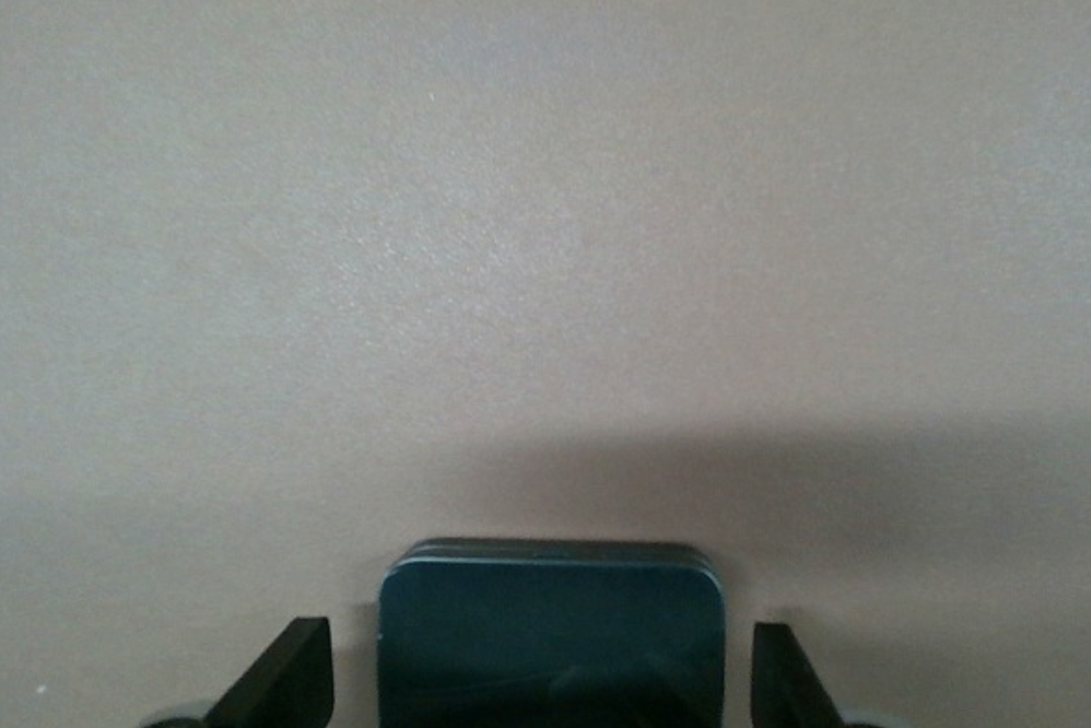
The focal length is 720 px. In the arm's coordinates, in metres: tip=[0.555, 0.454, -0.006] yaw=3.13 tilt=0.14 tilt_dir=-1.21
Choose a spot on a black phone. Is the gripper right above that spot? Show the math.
Black phone: pixel (549, 608)
Where the gripper would land: (548, 639)
Gap right in the picture ≈ 0.003 m
Gap up in the picture ≈ 0.013 m
Picture right, in the arm's axes = (cos(yaw), sin(yaw)) = (cos(3.13), sin(3.13)) = (-1.000, 0.012)
Picture up, in the arm's axes = (-sin(yaw), cos(yaw)) = (-0.012, -1.000)
Move = gap right × picture right + gap up × picture up = 0.003 × (-1.000, 0.012) + 0.013 × (-0.012, -1.000) = (-0.003, -0.013) m
Goal = tip + move = (0.555, 0.454) + (-0.003, -0.013) = (0.552, 0.441) m
Distance to move = √((-0.003)² + (-0.013)²) = 0.013 m
Lined up (within 0.02 m)? 0.013 < 0.02, so yes
